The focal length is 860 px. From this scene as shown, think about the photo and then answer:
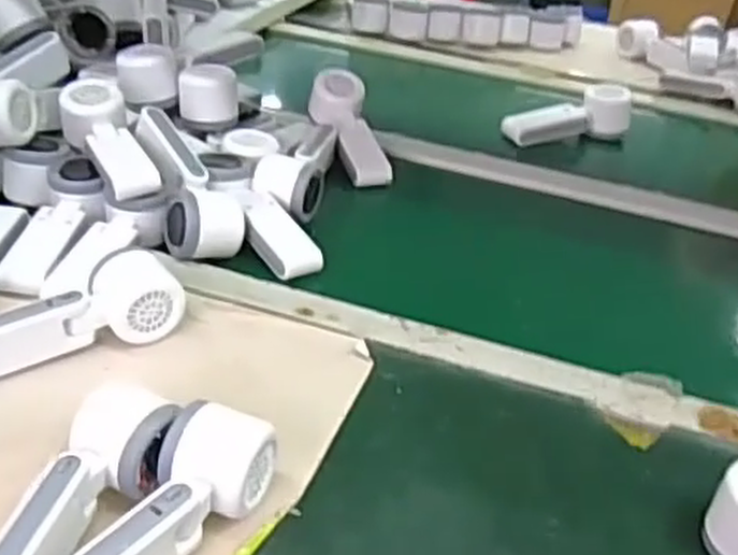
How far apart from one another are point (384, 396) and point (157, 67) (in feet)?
1.50

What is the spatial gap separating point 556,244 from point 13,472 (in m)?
0.65

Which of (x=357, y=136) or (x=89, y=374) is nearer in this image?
(x=89, y=374)

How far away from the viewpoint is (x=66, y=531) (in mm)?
467

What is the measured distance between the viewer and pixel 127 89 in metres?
0.86

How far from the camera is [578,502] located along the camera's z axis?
1.781 feet

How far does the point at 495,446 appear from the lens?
1.885 ft

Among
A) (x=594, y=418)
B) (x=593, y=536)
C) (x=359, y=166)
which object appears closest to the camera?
(x=593, y=536)

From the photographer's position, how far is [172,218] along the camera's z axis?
0.74 meters

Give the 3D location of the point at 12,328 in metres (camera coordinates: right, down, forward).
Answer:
(-0.248, 0.035, 0.597)

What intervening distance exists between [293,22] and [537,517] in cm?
106.4

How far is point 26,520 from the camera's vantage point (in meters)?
0.45

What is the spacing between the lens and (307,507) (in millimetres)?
531

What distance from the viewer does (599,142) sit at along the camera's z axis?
1101mm

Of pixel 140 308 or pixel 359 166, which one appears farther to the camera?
pixel 359 166

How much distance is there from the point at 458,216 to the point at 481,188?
0.133 feet

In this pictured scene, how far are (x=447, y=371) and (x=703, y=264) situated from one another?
0.80 meters

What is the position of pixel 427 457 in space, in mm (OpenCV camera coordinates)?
(38, 118, 567)

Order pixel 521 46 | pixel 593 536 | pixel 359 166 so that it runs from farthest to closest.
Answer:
pixel 521 46 → pixel 359 166 → pixel 593 536

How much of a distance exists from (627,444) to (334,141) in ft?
1.58

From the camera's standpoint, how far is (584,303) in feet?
3.36

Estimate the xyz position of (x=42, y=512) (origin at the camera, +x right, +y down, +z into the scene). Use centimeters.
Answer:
(-17.2, 12.4, 45.6)
